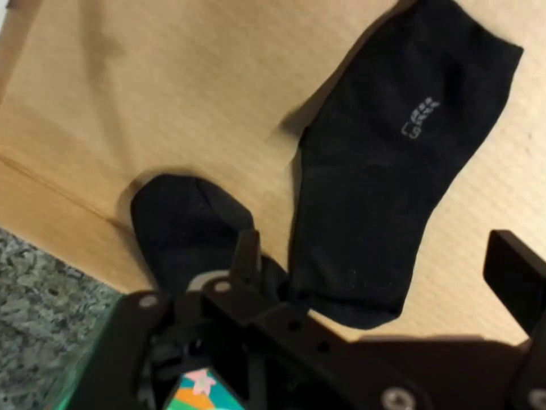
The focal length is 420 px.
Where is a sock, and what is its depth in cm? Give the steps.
Location: (402, 124)
Opposite edges: (314, 120), (447, 187)
Apparent size = √((447 − 314)² + (187 − 120)²) = 149 px
Actual size ≈ 8.5 cm
Depth = focal length × actual size / apparent size = 420 × 8.5 / 149 = 24.0 cm
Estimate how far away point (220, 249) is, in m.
0.238
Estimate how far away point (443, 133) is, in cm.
21.9
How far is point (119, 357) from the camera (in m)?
0.088
